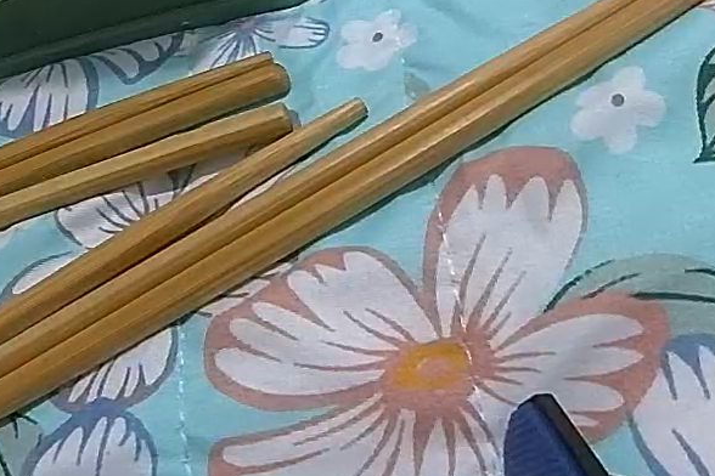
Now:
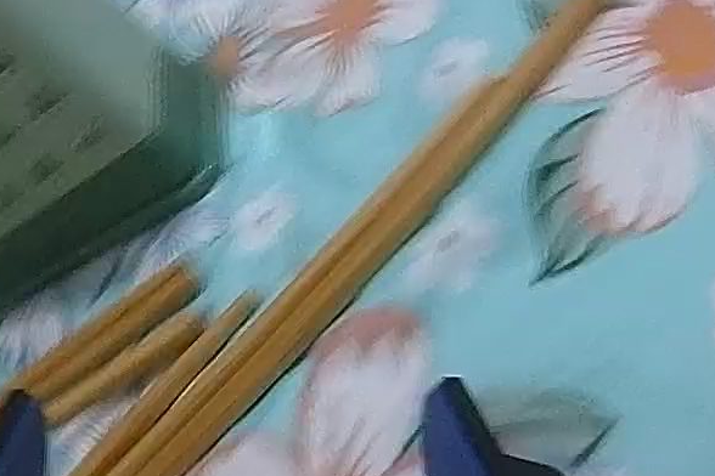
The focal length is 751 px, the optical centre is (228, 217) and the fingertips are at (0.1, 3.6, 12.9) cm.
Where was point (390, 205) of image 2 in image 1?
[546, 54]
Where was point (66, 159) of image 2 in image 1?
out of view
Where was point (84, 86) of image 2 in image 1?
out of view
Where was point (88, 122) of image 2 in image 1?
out of view
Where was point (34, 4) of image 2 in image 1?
out of view
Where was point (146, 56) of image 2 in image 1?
out of view
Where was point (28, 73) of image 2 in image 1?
out of view
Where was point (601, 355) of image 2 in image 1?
out of view
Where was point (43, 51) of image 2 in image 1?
out of view
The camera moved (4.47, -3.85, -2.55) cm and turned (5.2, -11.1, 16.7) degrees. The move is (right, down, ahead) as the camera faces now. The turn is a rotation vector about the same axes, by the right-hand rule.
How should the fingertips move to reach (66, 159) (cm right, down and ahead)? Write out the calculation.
In image 1: out of view, so can't triangulate
Depth: about 20.1 cm
Right of the camera = (x - centre x) * depth / focal length = (66 - 228) * 20.1 / 751 = -4.3 cm
Down from the camera = (y - centre y) * depth / focal length = (159 - 217) * 20.1 / 751 = -1.6 cm
Offset = (right, down, depth) - fingertips = (-4.3, -1.6, 20.1) - (0.1, 3.6, 12.9) = (-4.4, -5.2, 7.2) cm
Would the fingertips close on that exact spot? no
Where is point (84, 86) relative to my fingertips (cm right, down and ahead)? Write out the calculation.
In image 1: out of view, so can't triangulate
Depth: about 18.4 cm
Right of the camera = (x - centre x) * depth / focal length = (84 - 228) * 18.4 / 751 = -3.5 cm
Down from the camera = (y - centre y) * depth / focal length = (86 - 217) * 18.4 / 751 = -3.2 cm
Offset = (right, down, depth) - fingertips = (-3.5, -3.2, 18.4) - (0.1, 3.6, 12.9) = (-3.6, -6.8, 5.5) cm
Would the fingertips close on that exact spot? no
